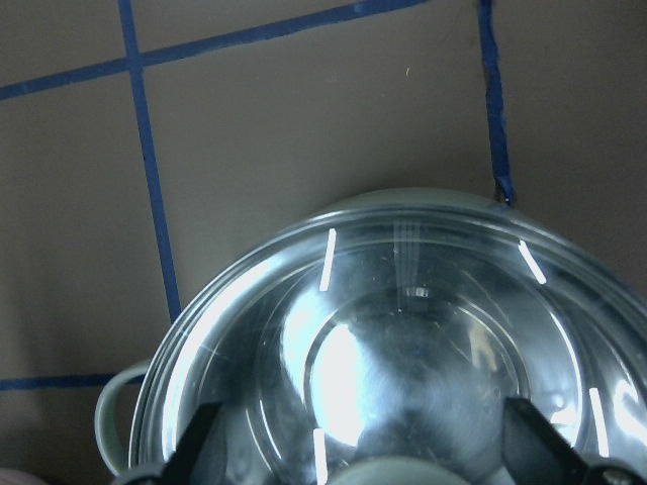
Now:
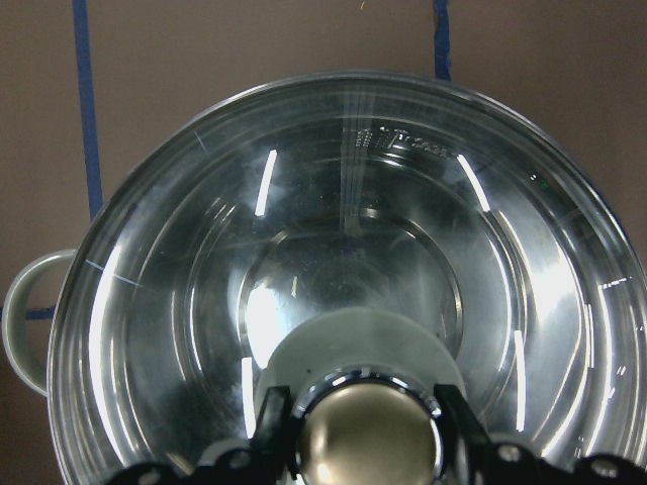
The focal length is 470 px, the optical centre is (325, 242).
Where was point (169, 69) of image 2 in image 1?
[225, 150]
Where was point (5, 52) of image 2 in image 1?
[81, 145]
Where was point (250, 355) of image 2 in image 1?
[315, 427]
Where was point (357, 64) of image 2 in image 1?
[406, 131]
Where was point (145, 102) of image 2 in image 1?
[205, 183]
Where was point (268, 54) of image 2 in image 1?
[317, 128]
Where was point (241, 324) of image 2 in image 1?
[306, 395]
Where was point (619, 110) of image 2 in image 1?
out of view
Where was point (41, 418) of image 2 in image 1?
hidden
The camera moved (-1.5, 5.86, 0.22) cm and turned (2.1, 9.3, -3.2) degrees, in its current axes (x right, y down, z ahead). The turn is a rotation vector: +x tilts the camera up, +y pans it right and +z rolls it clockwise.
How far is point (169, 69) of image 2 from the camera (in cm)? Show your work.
In image 1: (225, 150)
Lens distortion: small
Without the rotation = (225, 150) rotated by (-2.1, -9.3, 3.2) degrees = (148, 156)
Parallax in y = 156 − 69 = 87 px
Pixels from centre = 156 − 242 = -86 px
Depth = (focal length × move down − pixels from centre × move ahead) / parallax = (470 × 5.86 − (-86) × 0.22) / 87 = (2754.2 − (-18.92)) / 87 = 2773.12 / 87 = 31.9 cm
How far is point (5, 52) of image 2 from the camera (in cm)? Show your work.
In image 1: (81, 145)
Lens distortion: small
Without the rotation = (81, 145) rotated by (-2.1, -9.3, 3.2) degrees = (-17, 137)
Parallax in y = 137 − 52 = 85 px
Pixels from centre = 137 − 242 = -105 px
Depth = (focal length × move down − pixels from centre × move ahead) / parallax = (470 × 5.86 − (-105) × 0.22) / 85 = (2754.2 − (-23.1)) / 85 = 2777.3 / 85 = 32.7 cm
